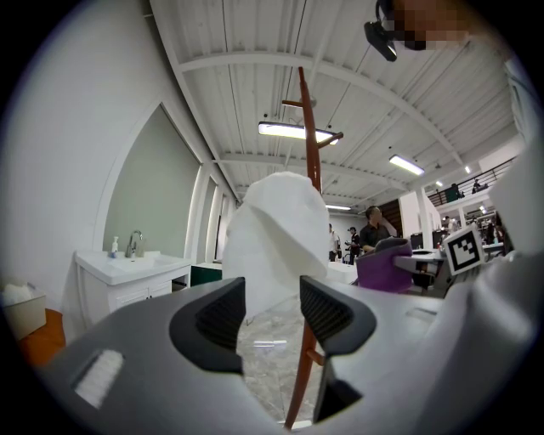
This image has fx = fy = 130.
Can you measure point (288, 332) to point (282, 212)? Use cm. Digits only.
170
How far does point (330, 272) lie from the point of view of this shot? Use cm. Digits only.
232
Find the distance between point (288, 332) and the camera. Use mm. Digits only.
1185
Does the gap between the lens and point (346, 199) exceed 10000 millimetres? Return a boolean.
False
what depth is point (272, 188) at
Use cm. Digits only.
22
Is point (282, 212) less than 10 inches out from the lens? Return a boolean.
True
